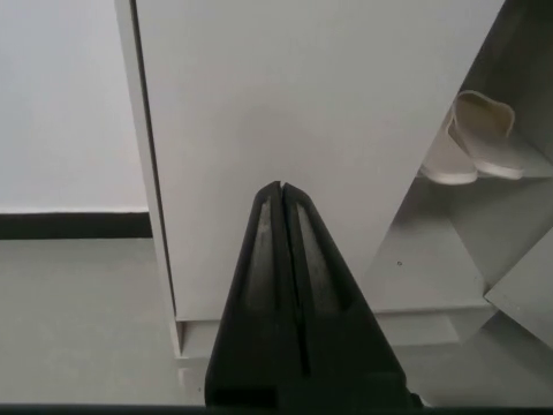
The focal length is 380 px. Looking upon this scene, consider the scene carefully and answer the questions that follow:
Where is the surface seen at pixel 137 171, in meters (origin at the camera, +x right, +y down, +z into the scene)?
(-0.269, -0.070, 0.710)

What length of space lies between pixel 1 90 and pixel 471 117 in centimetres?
72.5

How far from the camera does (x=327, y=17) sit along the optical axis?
10.50 inches

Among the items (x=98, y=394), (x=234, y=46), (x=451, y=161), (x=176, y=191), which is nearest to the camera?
(x=234, y=46)

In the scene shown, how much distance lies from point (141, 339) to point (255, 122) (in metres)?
0.536

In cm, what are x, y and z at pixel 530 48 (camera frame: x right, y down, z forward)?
(38.1, -23.9, 59.4)

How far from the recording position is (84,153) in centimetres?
66.8

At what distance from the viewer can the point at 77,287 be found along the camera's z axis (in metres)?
0.731

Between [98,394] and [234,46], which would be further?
[98,394]

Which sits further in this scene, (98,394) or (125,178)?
(125,178)

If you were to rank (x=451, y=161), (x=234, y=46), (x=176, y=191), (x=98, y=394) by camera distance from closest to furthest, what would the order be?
1. (x=234, y=46)
2. (x=176, y=191)
3. (x=451, y=161)
4. (x=98, y=394)

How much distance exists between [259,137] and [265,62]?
0.067 metres

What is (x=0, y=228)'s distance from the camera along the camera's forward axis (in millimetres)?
756

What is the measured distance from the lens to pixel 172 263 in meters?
0.434

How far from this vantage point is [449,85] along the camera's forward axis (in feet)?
1.068

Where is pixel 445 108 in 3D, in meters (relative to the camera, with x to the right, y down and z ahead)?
(0.148, -0.087, 0.343)

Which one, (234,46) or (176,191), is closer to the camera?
(234,46)

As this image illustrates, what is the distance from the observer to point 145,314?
715mm

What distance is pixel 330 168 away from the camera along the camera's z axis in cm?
37.2

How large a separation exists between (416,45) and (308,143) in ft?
0.371

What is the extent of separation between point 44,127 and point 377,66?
22.62 inches

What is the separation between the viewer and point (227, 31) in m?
0.259

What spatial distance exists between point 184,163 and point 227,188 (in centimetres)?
5.1
